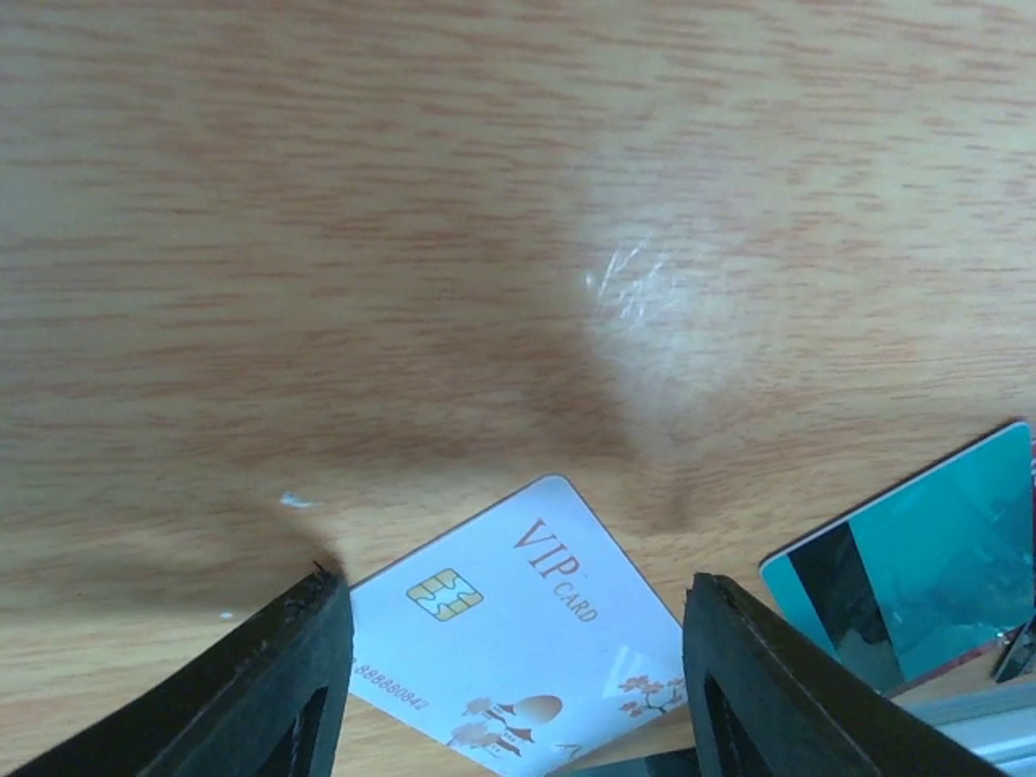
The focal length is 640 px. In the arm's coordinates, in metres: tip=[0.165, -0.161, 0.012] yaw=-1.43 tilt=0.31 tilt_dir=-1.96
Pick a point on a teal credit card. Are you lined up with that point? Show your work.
Teal credit card: at (915, 581)
Going straight down, the gripper lands at: (504, 567)
Gap right in the image ≈ 0.090 m
Gap up in the image ≈ -0.029 m
Image right, in the arm's axes = (cos(yaw), sin(yaw)) = (cos(-1.43), sin(-1.43)) = (0.140, -0.990)
Image up, in the arm's axes = (-sin(yaw), cos(yaw)) = (0.990, 0.140)
Move = gap right · image right + gap up · image up = 0.090 · (0.140, -0.990) + (-0.029) · (0.990, 0.140) = (-0.016, -0.093) m
Goal = tip + move = (0.165, -0.161) + (-0.016, -0.093) = (0.149, -0.254) m
Length of the move = √((-0.016)² + (-0.093)²) = 0.094 m
Lined up (within 0.02 m)? 0.094 ≥ 0.02, so no
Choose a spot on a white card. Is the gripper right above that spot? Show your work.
White card: at (515, 640)
Going straight down, the gripper lands at: (504, 567)
Gap right in the image ≈ 0.002 m
Gap up in the image ≈ -0.021 m
Image right, in the arm's axes = (cos(yaw), sin(yaw)) = (cos(-1.43), sin(-1.43)) = (0.140, -0.990)
Image up, in the arm's axes = (-sin(yaw), cos(yaw)) = (0.990, 0.140)
Move = gap right · image right + gap up · image up = 0.002 · (0.140, -0.990) + (-0.021) · (0.990, 0.140) = (-0.021, -0.005) m
Goal = tip + move = (0.165, -0.161) + (-0.021, -0.005) = (0.144, -0.166) m
Length of the move = √((-0.021)² + (-0.005)²) = 0.022 m
Lined up (within 0.02 m)? 0.022 ≥ 0.02, so no
